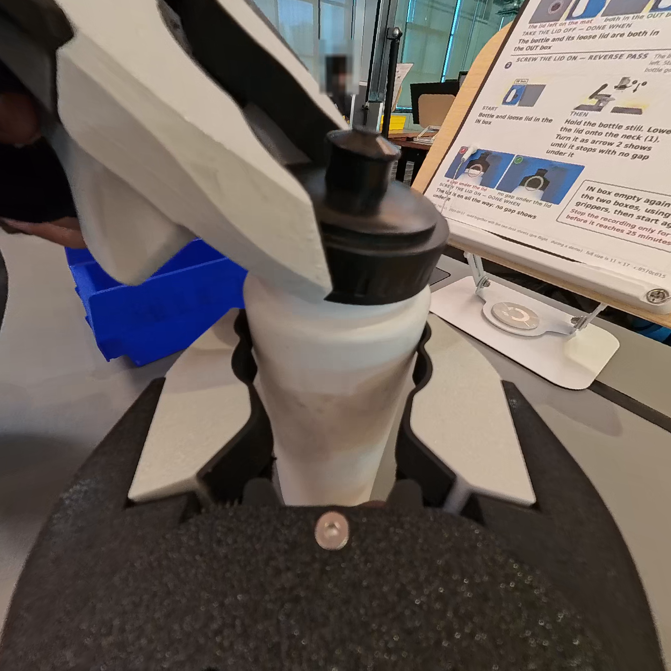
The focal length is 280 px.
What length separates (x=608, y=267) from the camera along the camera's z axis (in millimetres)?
242

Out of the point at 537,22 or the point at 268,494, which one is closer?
the point at 268,494

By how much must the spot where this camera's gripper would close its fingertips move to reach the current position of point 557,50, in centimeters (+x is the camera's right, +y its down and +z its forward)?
(21.8, -26.9, 13.3)

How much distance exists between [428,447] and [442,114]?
9.603 ft

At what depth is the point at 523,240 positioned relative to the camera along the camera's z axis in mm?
282

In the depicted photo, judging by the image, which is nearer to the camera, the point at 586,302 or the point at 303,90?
the point at 303,90

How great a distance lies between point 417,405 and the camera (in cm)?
7.8

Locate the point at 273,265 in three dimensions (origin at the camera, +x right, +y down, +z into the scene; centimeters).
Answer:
(-1.4, -1.5, 6.2)

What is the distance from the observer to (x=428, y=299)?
101 millimetres

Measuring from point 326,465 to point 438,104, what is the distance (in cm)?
291.1

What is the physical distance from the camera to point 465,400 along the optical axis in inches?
3.16

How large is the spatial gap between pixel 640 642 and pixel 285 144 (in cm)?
15.7

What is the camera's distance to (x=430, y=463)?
0.217 ft

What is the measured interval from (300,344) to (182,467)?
0.144 feet

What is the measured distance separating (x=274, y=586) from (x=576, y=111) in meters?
0.407

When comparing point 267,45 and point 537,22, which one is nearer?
point 267,45

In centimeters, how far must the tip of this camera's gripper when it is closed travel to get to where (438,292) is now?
36.5

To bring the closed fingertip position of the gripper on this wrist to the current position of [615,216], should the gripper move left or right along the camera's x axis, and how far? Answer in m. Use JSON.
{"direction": "right", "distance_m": 0.243}

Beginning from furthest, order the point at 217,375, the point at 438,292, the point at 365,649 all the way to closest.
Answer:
1. the point at 438,292
2. the point at 217,375
3. the point at 365,649

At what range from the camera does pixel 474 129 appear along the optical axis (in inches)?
12.63

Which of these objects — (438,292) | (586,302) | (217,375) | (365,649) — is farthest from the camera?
(586,302)

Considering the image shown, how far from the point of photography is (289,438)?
127 millimetres

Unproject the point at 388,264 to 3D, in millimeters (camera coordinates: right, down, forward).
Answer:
(14, -18, 73)

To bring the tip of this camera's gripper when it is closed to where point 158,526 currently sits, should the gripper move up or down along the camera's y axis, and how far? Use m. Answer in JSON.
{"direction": "down", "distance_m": 0.046}

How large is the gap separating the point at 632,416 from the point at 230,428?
1.316 feet

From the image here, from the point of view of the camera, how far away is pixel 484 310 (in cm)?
41.2

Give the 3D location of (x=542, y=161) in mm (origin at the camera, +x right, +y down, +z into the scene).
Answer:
(205, -172, 279)
